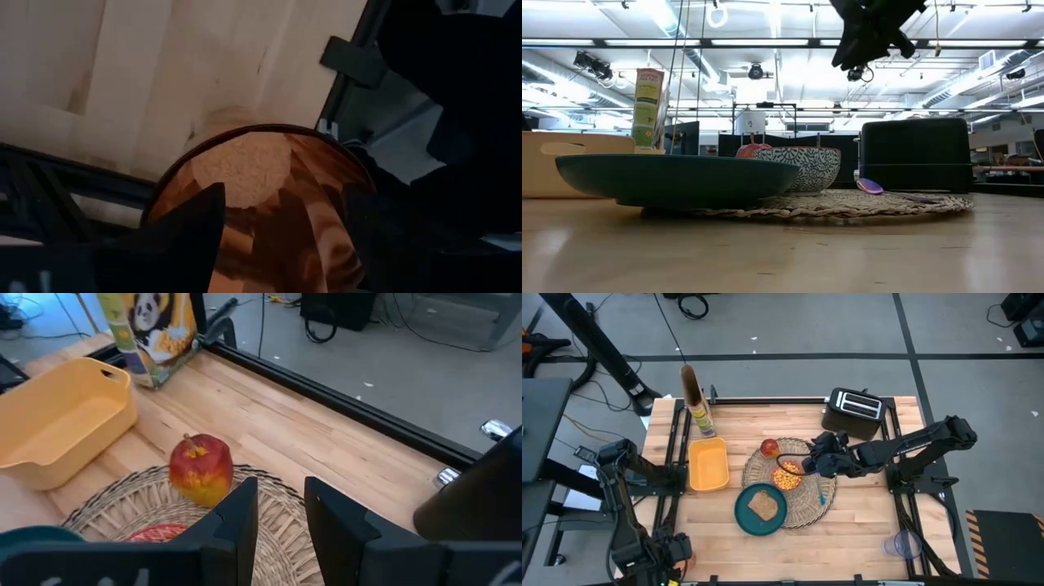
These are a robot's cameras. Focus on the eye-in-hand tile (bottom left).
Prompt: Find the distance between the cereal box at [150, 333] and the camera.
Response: about 44.5 cm

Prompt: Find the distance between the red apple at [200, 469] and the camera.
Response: about 28.0 cm

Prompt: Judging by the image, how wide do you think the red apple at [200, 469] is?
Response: about 6.9 cm

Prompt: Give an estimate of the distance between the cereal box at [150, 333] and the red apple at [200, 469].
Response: about 29.3 cm

